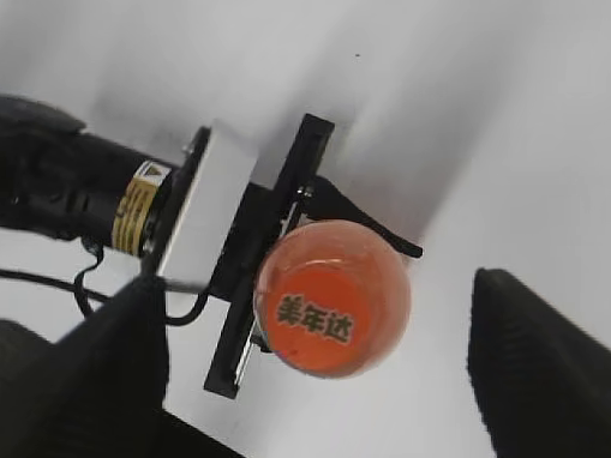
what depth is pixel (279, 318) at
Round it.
~17 centimetres

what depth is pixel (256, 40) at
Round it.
~42 centimetres

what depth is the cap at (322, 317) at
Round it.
~17 centimetres

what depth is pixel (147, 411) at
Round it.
~11 centimetres

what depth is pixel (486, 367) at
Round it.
~11 centimetres

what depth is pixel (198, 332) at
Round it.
~42 centimetres

